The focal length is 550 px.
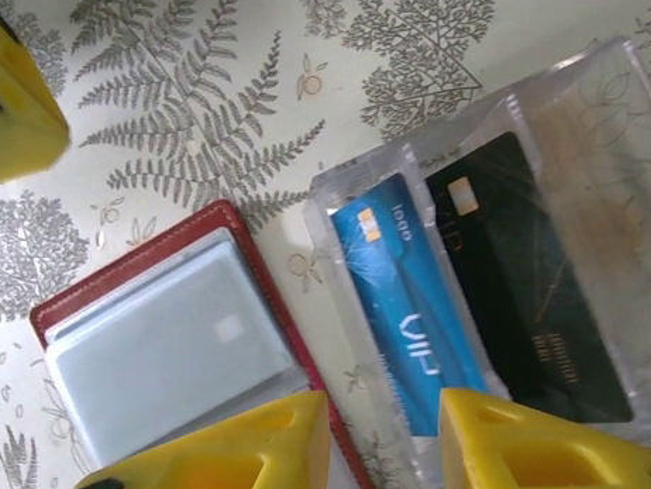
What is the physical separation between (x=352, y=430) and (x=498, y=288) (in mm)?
90

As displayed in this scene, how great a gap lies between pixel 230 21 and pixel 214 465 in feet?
0.67

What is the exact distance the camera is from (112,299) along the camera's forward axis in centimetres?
23.9

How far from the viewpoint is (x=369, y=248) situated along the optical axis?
7.55 inches

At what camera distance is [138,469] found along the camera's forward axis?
0.07m

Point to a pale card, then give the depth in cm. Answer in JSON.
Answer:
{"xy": [169, 341], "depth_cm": 22.7}

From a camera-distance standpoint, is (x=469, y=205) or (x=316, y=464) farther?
(x=469, y=205)

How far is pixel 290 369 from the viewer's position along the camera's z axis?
0.22m

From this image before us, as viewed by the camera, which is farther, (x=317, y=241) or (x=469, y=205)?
(x=317, y=241)

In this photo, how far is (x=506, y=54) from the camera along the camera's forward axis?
20.2 centimetres

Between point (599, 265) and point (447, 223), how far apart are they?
2.52 inches

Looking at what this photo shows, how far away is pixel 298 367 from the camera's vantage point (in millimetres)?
218

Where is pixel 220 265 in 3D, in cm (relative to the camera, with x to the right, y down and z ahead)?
(-4.1, 0.8, 22.1)

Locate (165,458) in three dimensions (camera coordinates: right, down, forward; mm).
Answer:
(-20, 27, 73)

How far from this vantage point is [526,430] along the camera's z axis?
0.07 meters

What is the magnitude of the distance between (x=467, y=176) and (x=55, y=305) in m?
0.18

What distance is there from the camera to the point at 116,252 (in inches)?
9.77

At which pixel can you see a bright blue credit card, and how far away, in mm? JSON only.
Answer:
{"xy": [409, 306], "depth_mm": 181}

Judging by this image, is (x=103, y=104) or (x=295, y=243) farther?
(x=103, y=104)

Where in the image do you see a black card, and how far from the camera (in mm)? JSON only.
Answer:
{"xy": [529, 278], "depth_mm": 157}
